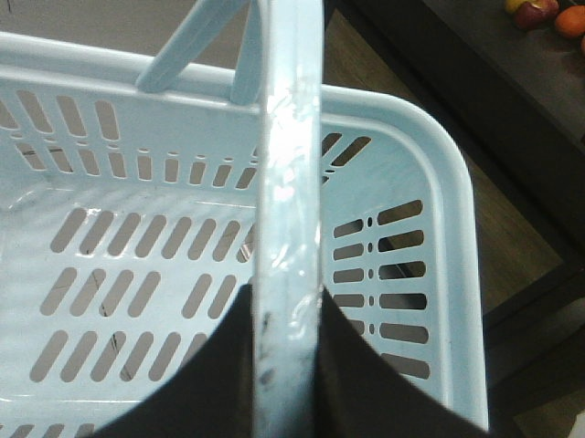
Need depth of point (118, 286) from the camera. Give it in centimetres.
About 30.8 centimetres

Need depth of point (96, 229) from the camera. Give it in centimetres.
About 31.3 centimetres

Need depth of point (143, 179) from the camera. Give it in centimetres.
About 30.9 centimetres

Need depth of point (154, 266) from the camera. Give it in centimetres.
About 31.6 centimetres

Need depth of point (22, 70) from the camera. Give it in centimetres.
About 19.5 centimetres

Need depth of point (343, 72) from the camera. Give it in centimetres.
About 139.3 centimetres

